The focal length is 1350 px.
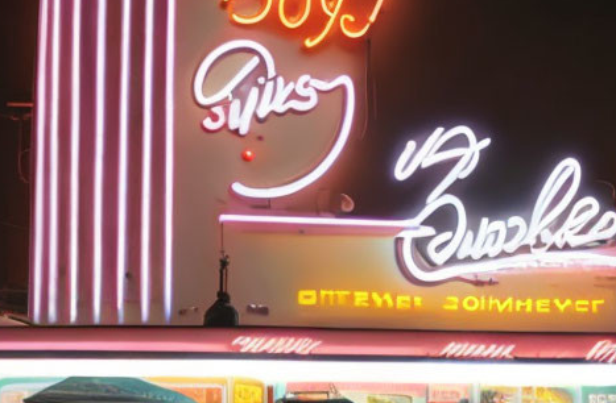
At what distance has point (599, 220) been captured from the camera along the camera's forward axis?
75.0 ft

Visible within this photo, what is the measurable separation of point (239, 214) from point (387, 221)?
2.44 metres

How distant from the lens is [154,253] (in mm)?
22016

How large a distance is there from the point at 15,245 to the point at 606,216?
1375 inches

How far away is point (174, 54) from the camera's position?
898 inches

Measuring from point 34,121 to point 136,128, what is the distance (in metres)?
1.65

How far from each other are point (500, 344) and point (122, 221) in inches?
252

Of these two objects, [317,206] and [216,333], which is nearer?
[216,333]

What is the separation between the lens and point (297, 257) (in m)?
22.2

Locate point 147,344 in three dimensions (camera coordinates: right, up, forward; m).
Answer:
(-2.30, -2.05, 19.41)

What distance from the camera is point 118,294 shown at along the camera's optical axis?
71.5ft

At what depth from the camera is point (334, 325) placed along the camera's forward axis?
22236 millimetres

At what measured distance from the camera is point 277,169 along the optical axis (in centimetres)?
2297

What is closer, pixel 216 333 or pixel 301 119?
pixel 216 333

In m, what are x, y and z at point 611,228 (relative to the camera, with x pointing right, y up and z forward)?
(5.15, -0.45, 22.75)

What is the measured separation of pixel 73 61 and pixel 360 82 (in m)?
4.98

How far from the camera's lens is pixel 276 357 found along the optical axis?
64.7ft

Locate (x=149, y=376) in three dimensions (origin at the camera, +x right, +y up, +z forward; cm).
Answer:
(-248, -274, 2122)

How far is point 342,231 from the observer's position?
73.2 ft

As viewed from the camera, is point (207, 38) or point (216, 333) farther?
point (207, 38)

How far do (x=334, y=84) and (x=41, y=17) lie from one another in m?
5.04
